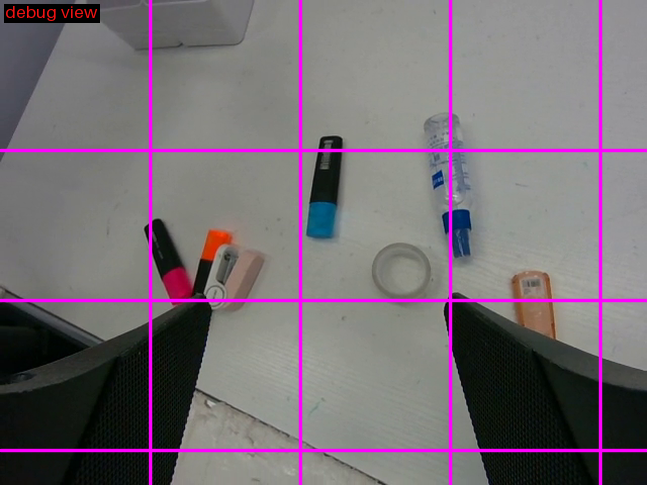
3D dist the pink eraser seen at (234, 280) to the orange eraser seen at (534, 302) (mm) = 262
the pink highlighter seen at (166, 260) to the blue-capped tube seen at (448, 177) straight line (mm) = 298
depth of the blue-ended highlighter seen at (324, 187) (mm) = 386
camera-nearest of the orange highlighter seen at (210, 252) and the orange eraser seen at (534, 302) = orange eraser
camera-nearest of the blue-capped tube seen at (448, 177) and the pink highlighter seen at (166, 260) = blue-capped tube
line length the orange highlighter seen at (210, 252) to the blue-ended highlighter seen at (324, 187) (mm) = 135
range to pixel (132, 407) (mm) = 93
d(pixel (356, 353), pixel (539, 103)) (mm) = 277
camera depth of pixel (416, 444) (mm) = 320
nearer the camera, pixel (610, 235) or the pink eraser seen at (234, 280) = pixel (610, 235)
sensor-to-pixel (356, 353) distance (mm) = 353
